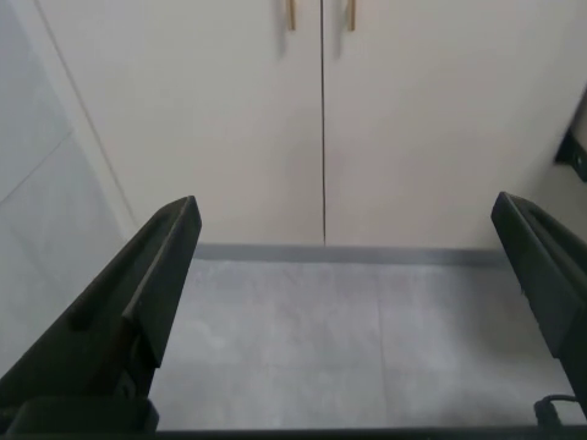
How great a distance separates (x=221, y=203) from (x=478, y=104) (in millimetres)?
455

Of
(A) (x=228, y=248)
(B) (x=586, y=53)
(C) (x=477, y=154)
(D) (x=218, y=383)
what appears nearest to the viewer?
(B) (x=586, y=53)

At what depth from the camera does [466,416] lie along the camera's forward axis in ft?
2.087

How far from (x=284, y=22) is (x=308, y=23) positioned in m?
0.031

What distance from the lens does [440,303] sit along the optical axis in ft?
2.581

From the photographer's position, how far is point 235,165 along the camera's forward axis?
67.4 centimetres

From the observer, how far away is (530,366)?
68.0 centimetres

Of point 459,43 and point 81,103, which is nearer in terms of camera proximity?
point 459,43

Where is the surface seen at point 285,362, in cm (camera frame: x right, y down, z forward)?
(-1.3, 26.2, 72.6)

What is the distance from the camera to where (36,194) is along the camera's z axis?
22.94 inches

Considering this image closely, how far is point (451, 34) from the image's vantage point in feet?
1.629

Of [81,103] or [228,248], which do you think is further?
[228,248]

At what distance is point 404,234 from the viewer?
748 millimetres

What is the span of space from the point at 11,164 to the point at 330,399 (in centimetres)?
59.2

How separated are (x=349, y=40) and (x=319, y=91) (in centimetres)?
8.0

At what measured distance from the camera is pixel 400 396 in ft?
2.186

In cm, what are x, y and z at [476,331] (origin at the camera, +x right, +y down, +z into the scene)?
(35.1, 21.5, 73.5)

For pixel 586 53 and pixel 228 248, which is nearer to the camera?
pixel 586 53

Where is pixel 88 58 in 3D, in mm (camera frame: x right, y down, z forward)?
(-283, -225, 569)

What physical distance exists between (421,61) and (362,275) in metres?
0.473

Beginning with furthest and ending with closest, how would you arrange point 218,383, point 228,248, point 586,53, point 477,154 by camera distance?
point 228,248 → point 218,383 → point 477,154 → point 586,53

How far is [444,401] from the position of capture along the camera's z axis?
0.654 metres

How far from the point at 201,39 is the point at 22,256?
15.01 inches
